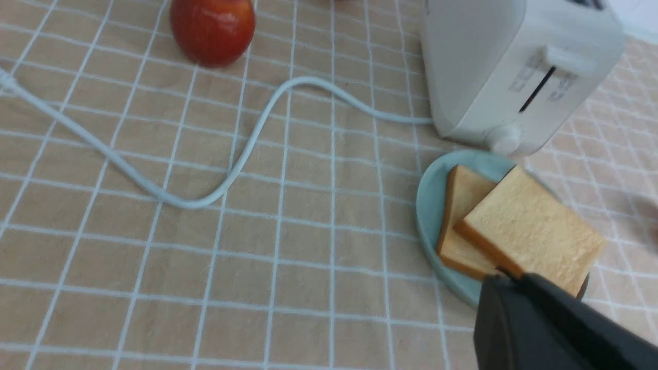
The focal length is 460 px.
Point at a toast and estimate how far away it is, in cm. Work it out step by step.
Pixel: (528, 232)
Edge pixels: (485, 196), (585, 279)
Size in pixels = sqrt((585 - 485)^2 + (279 - 196)^2) = 130 px
True size: about 11.3 cm
Depth = focal length * true size / size in pixels = 460 * 11.3 / 130 = 40.0 cm
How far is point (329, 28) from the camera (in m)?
0.570
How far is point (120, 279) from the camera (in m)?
0.319
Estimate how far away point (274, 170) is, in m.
0.418
